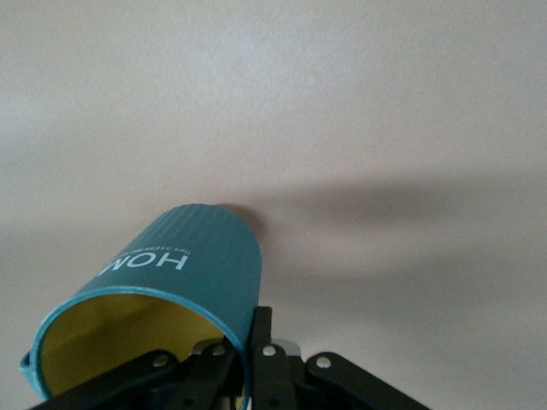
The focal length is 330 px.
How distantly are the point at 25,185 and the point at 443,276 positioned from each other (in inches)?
12.14

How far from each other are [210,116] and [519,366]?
27.0 cm

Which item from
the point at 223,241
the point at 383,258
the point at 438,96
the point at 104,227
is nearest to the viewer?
the point at 223,241

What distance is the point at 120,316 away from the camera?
6.85 inches

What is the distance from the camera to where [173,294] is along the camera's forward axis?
4.47 inches

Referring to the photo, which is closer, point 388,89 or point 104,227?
point 388,89

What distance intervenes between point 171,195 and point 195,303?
0.437ft

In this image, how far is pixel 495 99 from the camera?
0.192 meters

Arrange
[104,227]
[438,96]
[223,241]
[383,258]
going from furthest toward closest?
[104,227], [383,258], [438,96], [223,241]

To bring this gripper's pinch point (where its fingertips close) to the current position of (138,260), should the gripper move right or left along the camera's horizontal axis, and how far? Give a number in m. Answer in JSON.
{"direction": "left", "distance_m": 0.043}

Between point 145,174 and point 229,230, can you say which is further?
point 145,174

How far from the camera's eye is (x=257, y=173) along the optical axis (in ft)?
0.725

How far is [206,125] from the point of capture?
21.8 centimetres

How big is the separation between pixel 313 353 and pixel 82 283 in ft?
0.618

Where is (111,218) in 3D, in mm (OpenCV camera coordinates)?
(-121, 9, 243)

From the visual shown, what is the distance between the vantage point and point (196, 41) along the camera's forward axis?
0.207m

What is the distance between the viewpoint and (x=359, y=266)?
22.6 cm

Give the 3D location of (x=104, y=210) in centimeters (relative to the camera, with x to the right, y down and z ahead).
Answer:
(-12.6, 0.3, 24.3)

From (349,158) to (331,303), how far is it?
103 mm

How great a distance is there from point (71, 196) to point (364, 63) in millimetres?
225

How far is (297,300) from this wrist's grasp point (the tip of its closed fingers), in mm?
79

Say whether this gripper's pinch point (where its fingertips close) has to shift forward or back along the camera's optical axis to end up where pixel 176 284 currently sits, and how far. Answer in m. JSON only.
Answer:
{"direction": "back", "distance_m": 0.046}

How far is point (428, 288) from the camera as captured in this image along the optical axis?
22.2 cm

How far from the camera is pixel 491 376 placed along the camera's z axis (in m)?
0.230

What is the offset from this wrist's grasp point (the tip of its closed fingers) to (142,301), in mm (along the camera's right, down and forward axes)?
(-65, -6, 24)

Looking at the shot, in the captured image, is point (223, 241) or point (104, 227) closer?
point (223, 241)

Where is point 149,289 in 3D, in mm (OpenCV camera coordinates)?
(-43, 28, 113)
